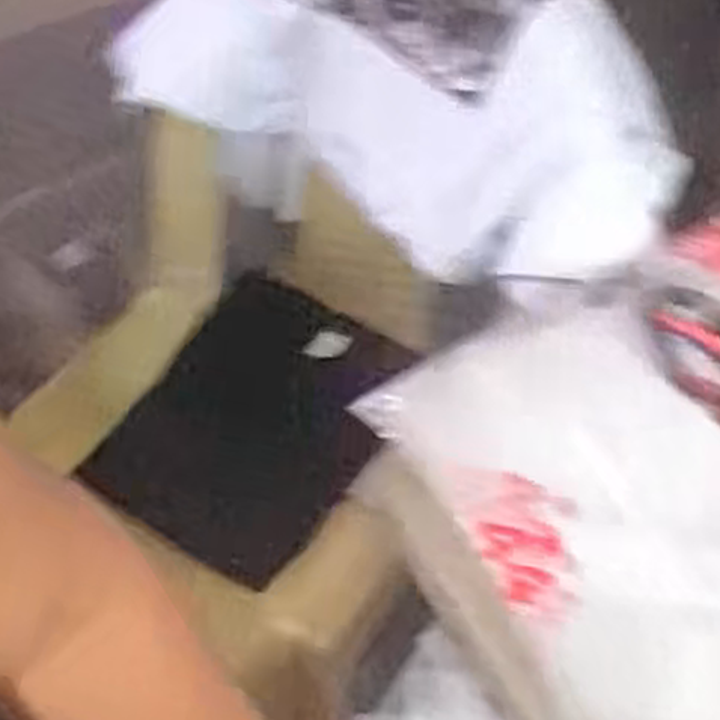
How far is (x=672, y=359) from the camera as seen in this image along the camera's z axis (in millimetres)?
826

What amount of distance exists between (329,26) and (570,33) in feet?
0.748

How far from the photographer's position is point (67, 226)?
204.4 cm

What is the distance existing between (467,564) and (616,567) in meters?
0.092

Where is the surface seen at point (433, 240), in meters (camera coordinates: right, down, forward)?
(0.071, -0.116, 1.145)

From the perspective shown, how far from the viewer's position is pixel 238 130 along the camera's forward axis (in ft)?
3.862

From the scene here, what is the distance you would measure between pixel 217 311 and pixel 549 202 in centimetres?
41.3

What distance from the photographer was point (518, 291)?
0.991 metres

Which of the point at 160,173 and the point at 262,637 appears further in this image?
the point at 160,173

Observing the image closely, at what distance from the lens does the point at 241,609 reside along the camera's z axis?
3.515 ft

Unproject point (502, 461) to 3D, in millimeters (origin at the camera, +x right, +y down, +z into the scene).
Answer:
(92, 65, 777)

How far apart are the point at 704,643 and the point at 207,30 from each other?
725mm

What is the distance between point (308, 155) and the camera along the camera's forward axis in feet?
3.848

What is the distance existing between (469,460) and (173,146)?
572 millimetres

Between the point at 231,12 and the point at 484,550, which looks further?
the point at 231,12

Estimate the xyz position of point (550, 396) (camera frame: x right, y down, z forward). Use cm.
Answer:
(12.8, 2.4, 80.3)

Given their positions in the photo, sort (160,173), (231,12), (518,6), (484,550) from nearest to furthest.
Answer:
1. (484,550)
2. (518,6)
3. (231,12)
4. (160,173)

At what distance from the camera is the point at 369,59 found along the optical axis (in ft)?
3.520

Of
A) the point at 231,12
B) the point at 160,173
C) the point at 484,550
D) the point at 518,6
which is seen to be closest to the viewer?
the point at 484,550

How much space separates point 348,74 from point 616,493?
506 millimetres

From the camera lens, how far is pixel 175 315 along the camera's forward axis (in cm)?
130.5

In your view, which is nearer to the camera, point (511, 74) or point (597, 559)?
point (597, 559)

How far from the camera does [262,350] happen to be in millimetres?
1281
